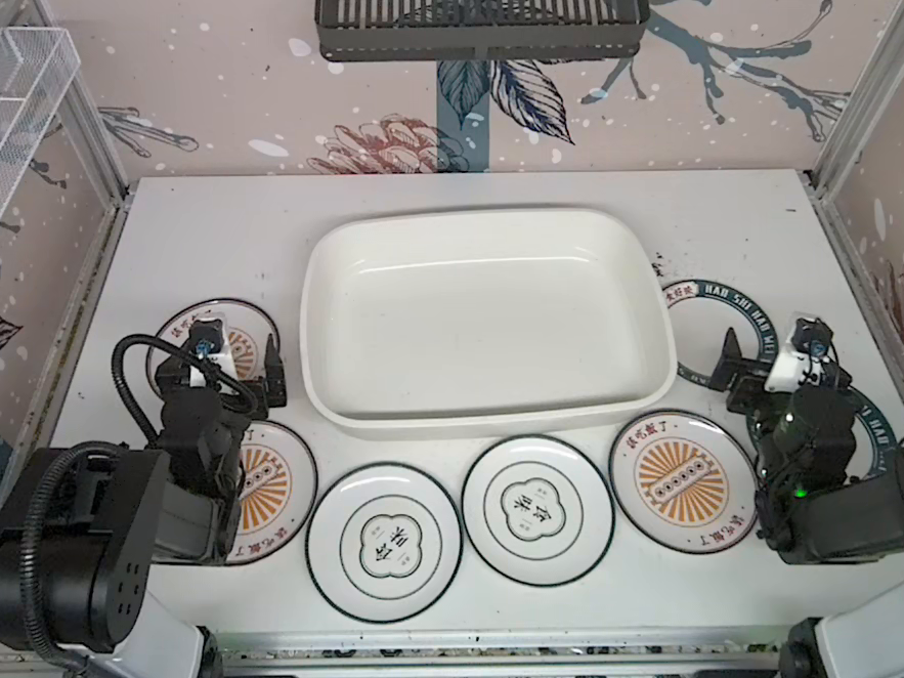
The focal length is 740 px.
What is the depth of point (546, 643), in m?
0.82
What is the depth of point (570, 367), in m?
1.00
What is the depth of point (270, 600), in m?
0.83
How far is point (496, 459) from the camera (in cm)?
91.1
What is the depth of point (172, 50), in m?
1.09
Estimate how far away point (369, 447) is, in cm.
93.7
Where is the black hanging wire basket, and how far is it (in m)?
(371, 5), 0.954 m
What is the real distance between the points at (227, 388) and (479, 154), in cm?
61.8
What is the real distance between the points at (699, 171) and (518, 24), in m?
0.43
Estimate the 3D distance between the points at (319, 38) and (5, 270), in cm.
52.4
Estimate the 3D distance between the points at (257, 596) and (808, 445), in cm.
59.9
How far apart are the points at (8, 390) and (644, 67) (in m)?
1.01
